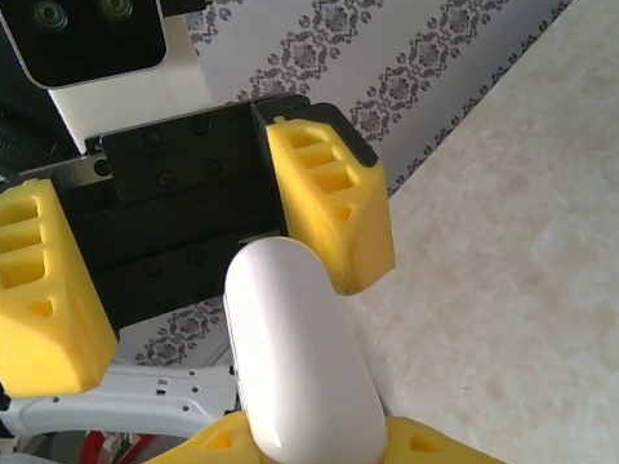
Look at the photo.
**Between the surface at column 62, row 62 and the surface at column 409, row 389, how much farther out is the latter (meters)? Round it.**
0.36 metres

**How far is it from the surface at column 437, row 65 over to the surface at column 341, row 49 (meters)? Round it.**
0.15 metres

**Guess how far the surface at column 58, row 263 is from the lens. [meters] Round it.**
0.12 metres

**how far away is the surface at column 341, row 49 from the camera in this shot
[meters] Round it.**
0.68 metres

